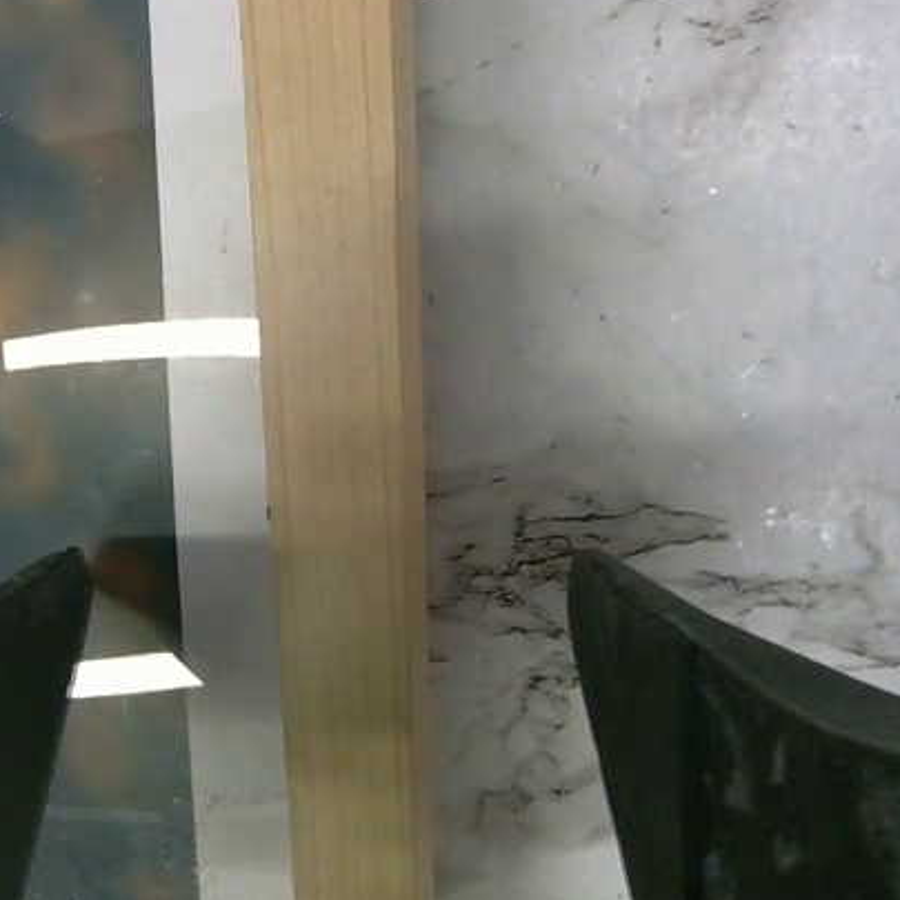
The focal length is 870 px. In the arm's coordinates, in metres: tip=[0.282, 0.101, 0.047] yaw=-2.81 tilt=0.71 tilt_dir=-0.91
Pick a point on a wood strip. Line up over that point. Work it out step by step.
Wood strip: at (330, 5)
Going straight down, the gripper lands at: (324, 569)
Gap right in the picture ≈ 0.003 m
Gap up in the picture ≈ 0.090 m
Picture right, in the arm's axes = (cos(yaw), sin(yaw)) = (cos(-2.81), sin(-2.81)) = (-0.946, -0.326)
Picture up, in the arm's axes = (-sin(yaw), cos(yaw)) = (0.326, -0.946)
Move = gap right · picture right + gap up · picture up = 0.003 · (-0.946, -0.326) + 0.090 · (0.326, -0.946) = (0.027, -0.086) m
Goal = tip + move = (0.282, 0.101) + (0.027, -0.086) = (0.309, 0.015) m
Distance to move = √(0.027² + (-0.086)²) = 0.090 m
Lined up before the move (within 0.02 m)? 0.090 ≥ 0.02, so no
